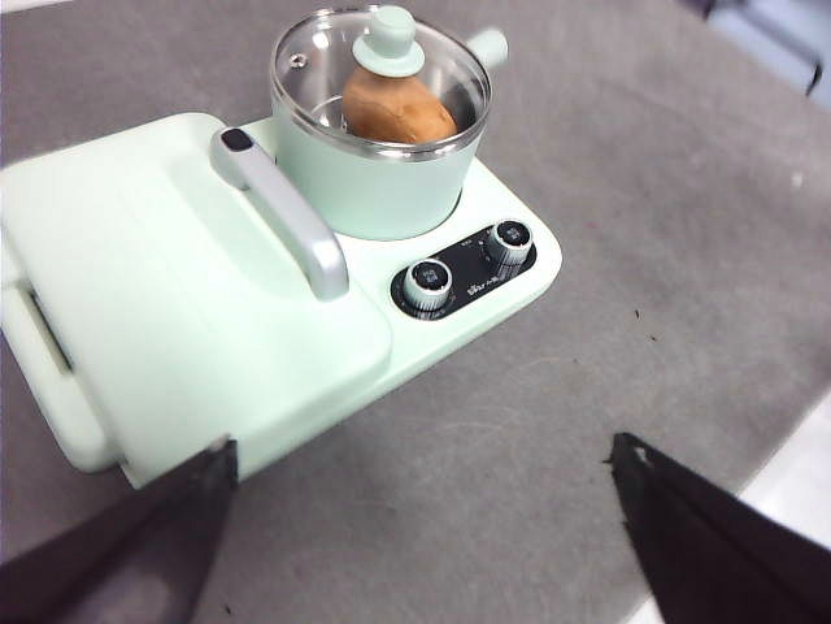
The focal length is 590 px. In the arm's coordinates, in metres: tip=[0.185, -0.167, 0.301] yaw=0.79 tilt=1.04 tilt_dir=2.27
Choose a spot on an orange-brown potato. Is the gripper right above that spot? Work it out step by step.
Orange-brown potato: pixel (396, 107)
Where the gripper would land: below the image
Offset right in the image ≈ -0.002 m
Offset up in the image ≈ 0.320 m
Image right, in the arm's axes = (cos(yaw), sin(yaw)) = (cos(0.79), sin(0.79)) = (0.704, 0.710)
Image up, in the arm's axes = (-sin(yaw), cos(yaw)) = (-0.710, 0.704)
Move = offset right × image right + offset up × image up = -0.002 × (0.704, 0.710) + 0.320 × (-0.710, 0.704) = (-0.229, 0.224) m
Target = tip + move = (0.185, -0.167) + (-0.229, 0.224) = (-0.044, 0.057) m
Length of the move = √((-0.229)² + 0.224²) = 0.320 m
Lined up (within 0.02 m)? 0.320 ≥ 0.02, so no
